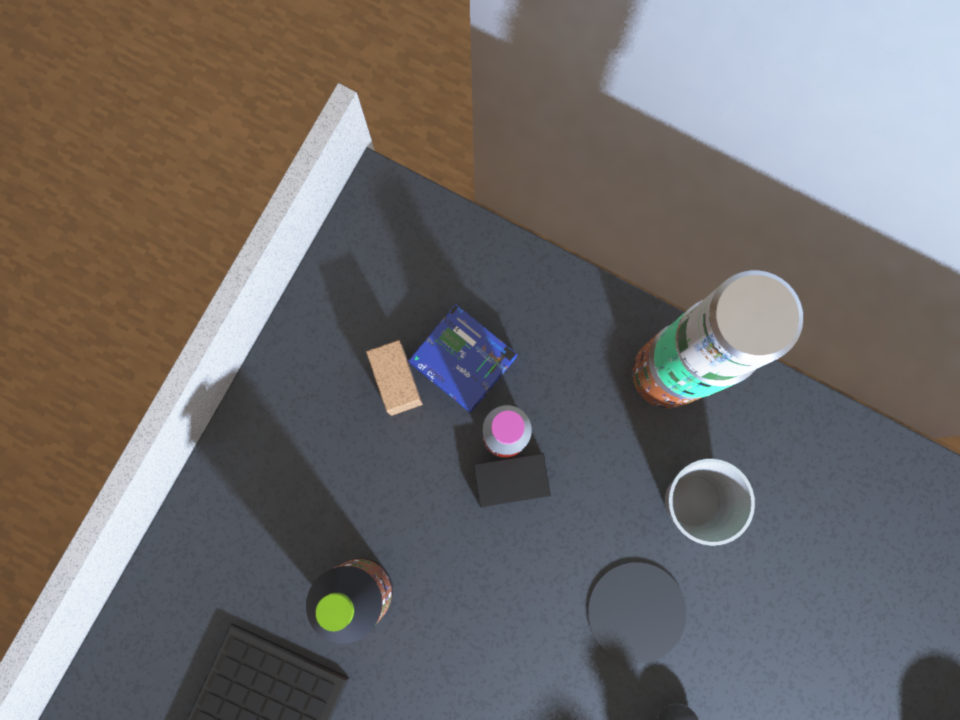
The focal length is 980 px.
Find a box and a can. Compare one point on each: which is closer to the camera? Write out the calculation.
Box: at (512, 480), depth ~ 98.8 cm
Can: at (740, 326), depth ~ 68.8 cm
Depths: 68.8 < 98.8
Answer: can
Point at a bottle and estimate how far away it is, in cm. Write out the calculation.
Location: (506, 431)
Opposite edges: (489, 414), (522, 447)
Size in pixels = sqrt((522 - 489)**2 + (447 - 414)**2) = 47 px
True size ~ 4.5 cm
Depth = focal length * true size / size in pixels = 980 * 4.5 / 47 = 93.8 cm
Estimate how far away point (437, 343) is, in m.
1.01
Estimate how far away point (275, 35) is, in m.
2.07
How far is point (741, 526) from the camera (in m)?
0.93
